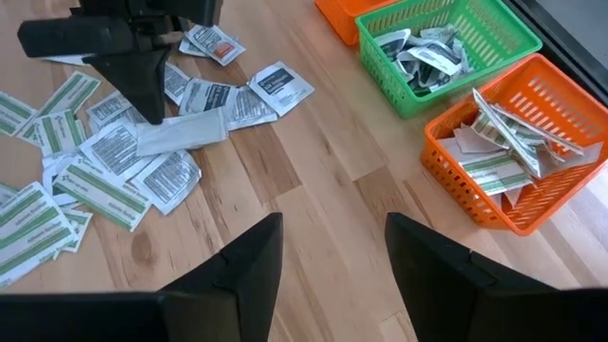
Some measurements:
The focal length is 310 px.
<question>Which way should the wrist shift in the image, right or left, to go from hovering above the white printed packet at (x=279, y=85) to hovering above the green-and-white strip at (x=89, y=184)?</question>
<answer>left</answer>
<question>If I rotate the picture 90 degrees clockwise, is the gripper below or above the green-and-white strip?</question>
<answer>below</answer>
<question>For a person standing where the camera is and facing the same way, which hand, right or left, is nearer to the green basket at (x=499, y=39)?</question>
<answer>right</answer>
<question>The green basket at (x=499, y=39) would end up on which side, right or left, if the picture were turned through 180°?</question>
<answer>left</answer>
